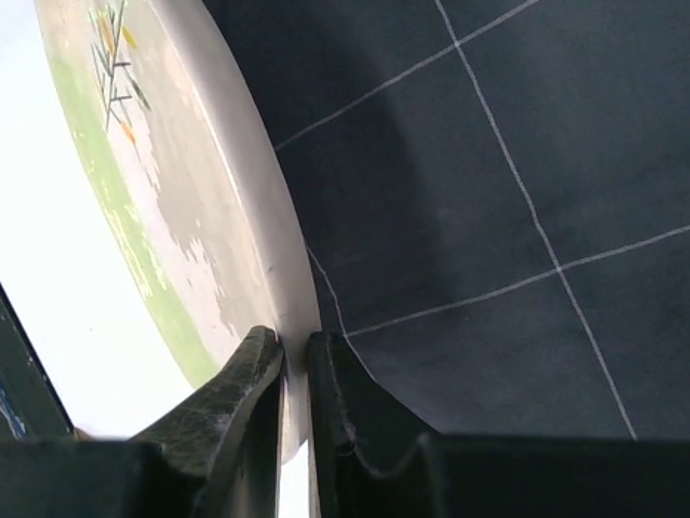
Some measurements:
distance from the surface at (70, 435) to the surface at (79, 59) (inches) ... 11.9
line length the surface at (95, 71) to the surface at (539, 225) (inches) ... 6.4
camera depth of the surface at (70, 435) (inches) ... 15.8
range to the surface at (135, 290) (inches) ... 12.7
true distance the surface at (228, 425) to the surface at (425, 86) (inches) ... 6.6
